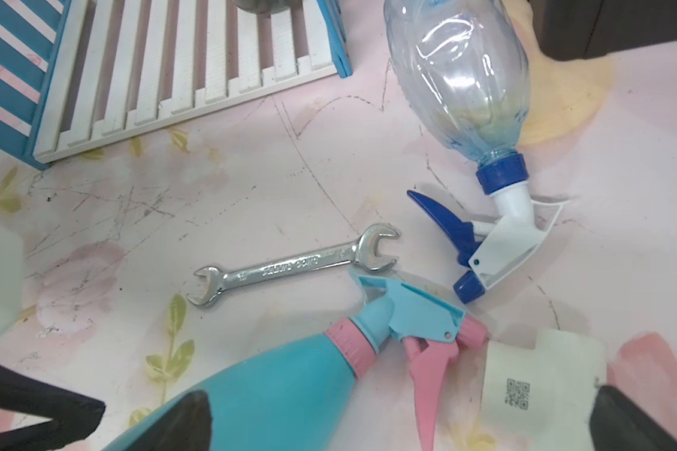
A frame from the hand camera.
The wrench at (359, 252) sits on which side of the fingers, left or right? Left, no doubt.
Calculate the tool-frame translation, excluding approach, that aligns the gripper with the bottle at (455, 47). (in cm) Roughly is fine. It's 3 cm right and 5 cm up.
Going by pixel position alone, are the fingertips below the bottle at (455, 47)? Yes.
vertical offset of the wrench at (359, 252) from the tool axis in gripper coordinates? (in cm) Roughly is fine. Move 7 cm down.
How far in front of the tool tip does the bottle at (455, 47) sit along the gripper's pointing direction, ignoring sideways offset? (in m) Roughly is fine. Roughly 0.18 m ahead of the tips.
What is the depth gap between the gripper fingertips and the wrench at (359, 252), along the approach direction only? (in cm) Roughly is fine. It's 16 cm.
